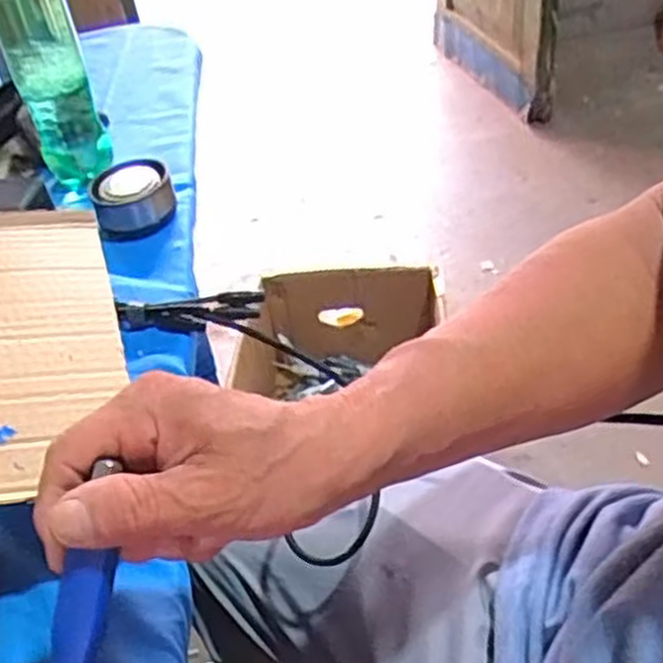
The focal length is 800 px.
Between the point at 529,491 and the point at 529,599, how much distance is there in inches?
4.09

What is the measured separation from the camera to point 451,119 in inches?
76.44

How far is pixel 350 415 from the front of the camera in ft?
1.021

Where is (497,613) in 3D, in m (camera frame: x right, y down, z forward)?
(0.094, 0.159, 0.436)

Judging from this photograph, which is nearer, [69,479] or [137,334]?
[69,479]

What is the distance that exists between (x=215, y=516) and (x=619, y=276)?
0.226 m

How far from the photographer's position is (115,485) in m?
0.264

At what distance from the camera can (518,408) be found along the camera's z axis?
1.191ft

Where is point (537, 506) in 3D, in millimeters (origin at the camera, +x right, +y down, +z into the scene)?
(127, 111, 497)

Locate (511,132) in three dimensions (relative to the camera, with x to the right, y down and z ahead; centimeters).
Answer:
(37.5, -40.2, 186.9)

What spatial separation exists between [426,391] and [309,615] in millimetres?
265

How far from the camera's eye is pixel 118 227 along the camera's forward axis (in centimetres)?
64.2

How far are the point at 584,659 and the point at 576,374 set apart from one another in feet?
0.421

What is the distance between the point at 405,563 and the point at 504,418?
0.175 meters

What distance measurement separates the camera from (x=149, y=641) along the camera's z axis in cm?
37.0

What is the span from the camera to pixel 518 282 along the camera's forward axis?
0.383m

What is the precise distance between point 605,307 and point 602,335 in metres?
0.013

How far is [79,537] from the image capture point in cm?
26.0

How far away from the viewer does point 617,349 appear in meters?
0.383
